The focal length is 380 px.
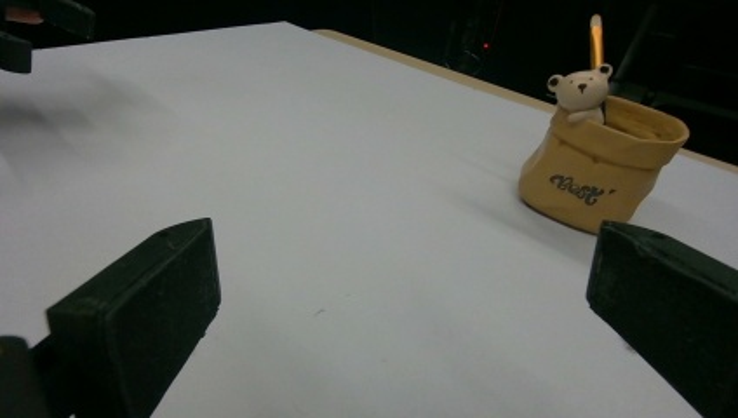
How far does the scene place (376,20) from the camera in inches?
61.63

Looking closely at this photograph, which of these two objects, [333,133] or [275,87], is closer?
[333,133]

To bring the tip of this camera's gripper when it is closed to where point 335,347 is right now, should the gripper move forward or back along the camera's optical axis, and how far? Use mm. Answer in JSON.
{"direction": "forward", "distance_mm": 70}

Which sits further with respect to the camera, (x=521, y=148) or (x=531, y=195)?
(x=521, y=148)

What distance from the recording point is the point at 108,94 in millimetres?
383

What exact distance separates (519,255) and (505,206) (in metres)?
0.053

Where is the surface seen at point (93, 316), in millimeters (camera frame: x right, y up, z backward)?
(-38, -15, -51)

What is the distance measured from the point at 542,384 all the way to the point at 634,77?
5.068 feet

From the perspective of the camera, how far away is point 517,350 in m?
0.189

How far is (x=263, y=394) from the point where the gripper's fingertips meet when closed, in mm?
104

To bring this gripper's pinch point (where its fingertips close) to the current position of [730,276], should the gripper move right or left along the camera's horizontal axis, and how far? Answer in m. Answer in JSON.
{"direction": "right", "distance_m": 0.053}

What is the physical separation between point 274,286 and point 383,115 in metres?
0.245

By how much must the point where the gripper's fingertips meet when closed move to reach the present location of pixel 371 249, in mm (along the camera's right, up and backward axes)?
(-7, -19, -125)

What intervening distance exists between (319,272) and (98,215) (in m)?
0.151

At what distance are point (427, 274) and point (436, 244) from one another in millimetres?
28

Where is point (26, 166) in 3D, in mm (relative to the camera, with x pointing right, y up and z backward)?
(-251, 31, -276)

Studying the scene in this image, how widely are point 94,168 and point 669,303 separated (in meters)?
0.340

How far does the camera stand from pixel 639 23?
135.3cm

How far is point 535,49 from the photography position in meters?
1.775

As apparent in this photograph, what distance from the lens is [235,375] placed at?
0.551ft

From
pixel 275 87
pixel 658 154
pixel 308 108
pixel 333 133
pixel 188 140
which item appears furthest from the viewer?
pixel 275 87

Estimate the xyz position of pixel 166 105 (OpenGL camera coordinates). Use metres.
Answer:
(-0.202, 0.103, -0.376)

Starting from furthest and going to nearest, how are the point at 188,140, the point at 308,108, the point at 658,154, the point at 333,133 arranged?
the point at 308,108
the point at 333,133
the point at 188,140
the point at 658,154

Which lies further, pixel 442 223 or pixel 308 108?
pixel 308 108

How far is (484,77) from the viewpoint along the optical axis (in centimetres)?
196.6

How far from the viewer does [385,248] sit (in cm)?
24.0

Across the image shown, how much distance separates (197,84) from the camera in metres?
0.422
